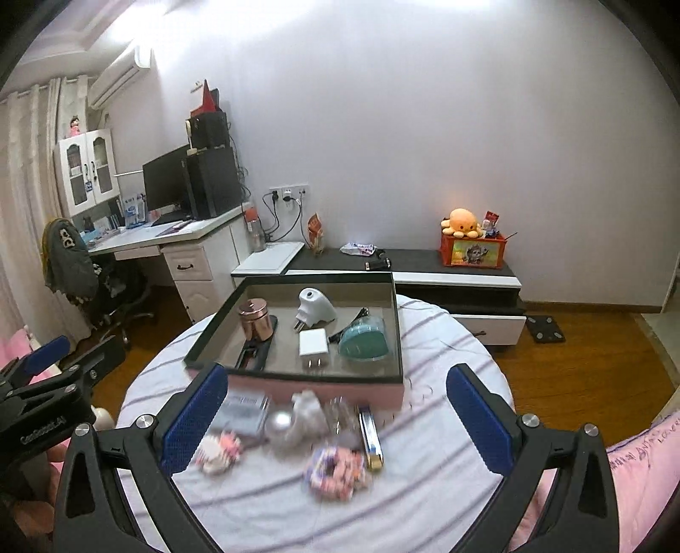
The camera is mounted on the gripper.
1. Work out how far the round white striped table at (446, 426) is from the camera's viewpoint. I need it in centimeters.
About 25.1 cm
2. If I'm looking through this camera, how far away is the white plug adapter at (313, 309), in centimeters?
About 41.1 cm
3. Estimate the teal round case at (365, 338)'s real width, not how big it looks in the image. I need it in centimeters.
About 6.3 cm
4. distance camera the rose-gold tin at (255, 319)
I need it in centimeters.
About 37.5 cm
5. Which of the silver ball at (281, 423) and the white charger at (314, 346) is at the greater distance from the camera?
The white charger
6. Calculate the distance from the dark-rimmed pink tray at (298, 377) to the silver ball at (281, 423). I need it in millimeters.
About 56 mm
